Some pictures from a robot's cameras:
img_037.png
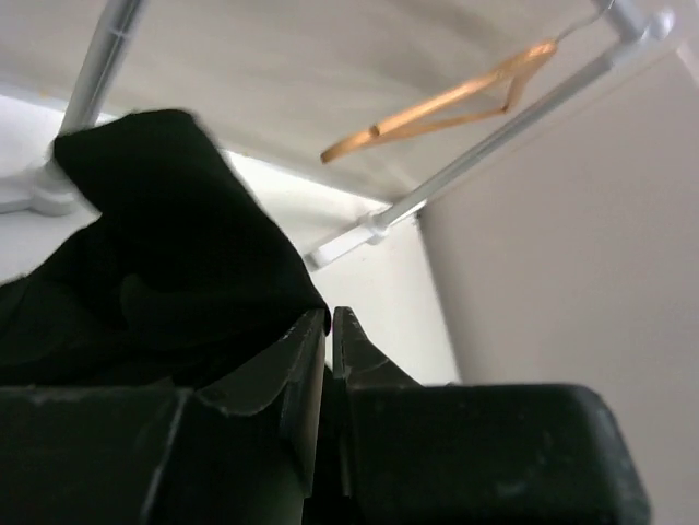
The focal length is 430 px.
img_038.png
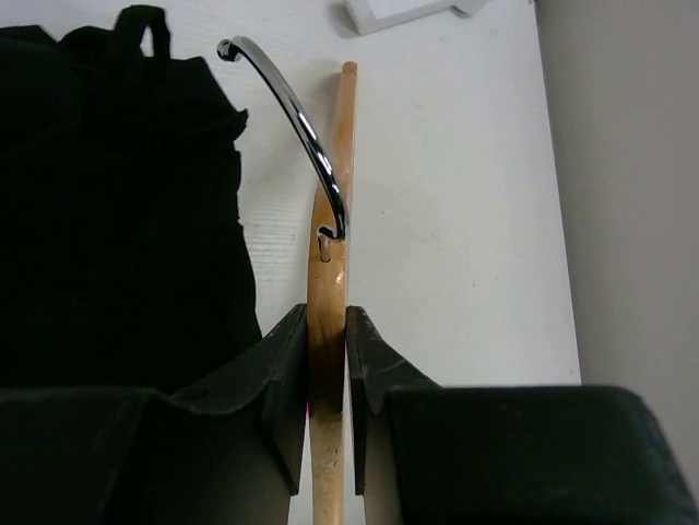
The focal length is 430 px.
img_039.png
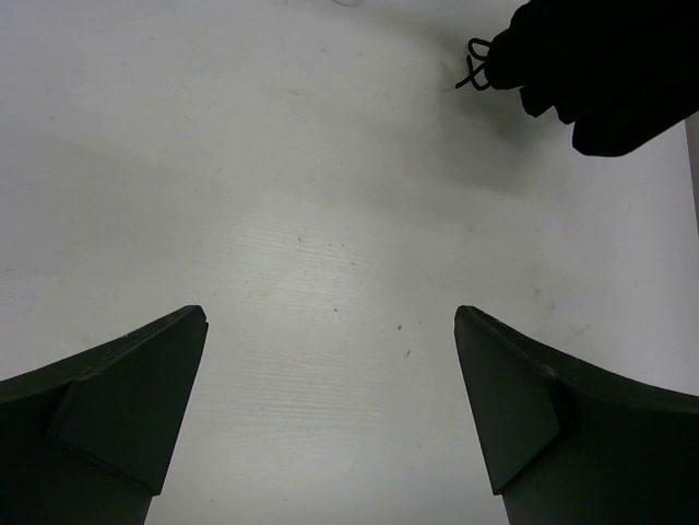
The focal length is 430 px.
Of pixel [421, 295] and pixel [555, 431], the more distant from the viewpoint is pixel [421, 295].
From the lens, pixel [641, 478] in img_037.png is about 61.6 cm away.
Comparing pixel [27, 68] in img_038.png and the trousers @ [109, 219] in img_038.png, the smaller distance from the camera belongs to pixel [27, 68] in img_038.png.
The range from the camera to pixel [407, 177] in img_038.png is 37.7 cm.
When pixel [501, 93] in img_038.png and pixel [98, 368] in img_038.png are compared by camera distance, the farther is pixel [501, 93] in img_038.png.
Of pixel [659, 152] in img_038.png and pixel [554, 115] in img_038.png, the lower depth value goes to pixel [659, 152] in img_038.png.
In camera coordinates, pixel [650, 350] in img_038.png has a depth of 48.9 cm.
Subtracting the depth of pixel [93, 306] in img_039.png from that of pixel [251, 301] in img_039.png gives 5.1 cm.
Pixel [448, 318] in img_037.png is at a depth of 80.6 cm.
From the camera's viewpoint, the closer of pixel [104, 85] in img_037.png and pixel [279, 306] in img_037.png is pixel [279, 306] in img_037.png.
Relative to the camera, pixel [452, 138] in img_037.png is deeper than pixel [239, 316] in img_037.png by 57.8 cm.
